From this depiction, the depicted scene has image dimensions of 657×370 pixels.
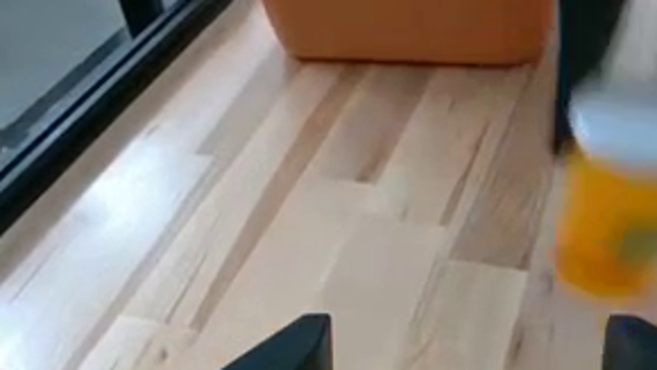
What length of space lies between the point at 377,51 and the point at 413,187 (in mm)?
123

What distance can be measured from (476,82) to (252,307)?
20.5cm

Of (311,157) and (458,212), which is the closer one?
(458,212)

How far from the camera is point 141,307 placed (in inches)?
13.74

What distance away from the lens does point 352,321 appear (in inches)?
12.60

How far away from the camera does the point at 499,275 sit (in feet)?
1.07

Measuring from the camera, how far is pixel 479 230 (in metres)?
0.35

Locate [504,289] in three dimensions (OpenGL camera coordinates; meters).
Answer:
(0.078, -0.046, -0.319)

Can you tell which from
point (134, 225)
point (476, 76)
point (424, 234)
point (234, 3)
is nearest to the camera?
point (424, 234)

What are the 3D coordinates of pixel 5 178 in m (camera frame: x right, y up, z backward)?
(-0.175, 0.003, -0.426)

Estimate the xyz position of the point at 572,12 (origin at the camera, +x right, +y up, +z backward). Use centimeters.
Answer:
(8.3, 5.8, -24.4)

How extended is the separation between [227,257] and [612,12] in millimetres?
211

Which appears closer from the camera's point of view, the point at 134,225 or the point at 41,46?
the point at 134,225

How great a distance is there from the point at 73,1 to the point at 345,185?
8.497 feet

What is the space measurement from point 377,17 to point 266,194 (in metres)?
0.13

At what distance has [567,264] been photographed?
0.822ft

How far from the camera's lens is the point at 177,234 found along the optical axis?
385mm

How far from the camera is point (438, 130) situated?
0.42m

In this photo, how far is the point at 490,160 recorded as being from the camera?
0.39 metres

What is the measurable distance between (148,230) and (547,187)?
0.676 ft

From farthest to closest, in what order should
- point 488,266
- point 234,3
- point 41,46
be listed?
point 41,46, point 234,3, point 488,266

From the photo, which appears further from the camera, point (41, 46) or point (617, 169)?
point (41, 46)

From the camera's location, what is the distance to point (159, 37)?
1.721ft
